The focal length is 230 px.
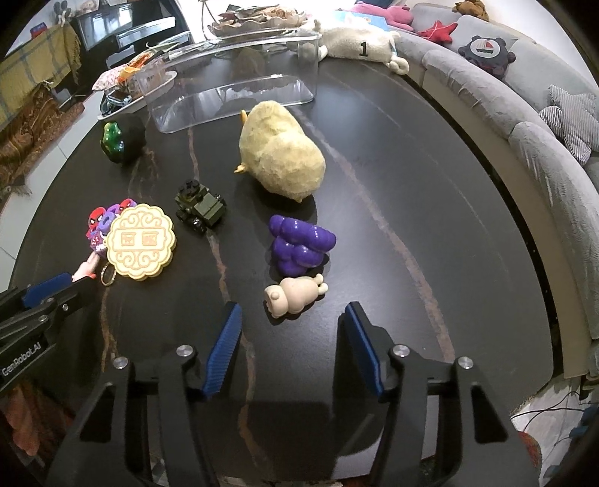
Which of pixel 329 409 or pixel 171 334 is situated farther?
pixel 171 334

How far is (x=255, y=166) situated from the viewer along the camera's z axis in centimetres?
15.5

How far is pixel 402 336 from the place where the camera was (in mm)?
119

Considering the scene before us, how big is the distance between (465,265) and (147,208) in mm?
244

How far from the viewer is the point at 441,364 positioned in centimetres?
6.4

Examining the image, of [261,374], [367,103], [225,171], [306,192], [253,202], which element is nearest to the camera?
[261,374]

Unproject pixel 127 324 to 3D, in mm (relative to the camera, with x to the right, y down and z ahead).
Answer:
(-119, 58, 126)

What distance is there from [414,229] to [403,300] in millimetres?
58

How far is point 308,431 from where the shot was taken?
0.10m

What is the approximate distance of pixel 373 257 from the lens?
0.15 m

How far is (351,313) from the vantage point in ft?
0.35

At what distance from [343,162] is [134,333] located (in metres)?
0.22

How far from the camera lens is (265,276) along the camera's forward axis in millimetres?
143

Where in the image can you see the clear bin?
[240, 90]

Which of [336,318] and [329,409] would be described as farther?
[336,318]

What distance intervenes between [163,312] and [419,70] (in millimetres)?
1485

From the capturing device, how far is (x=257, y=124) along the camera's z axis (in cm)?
14.1

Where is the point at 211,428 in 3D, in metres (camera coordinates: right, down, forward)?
(-0.047, 0.106, 0.095)
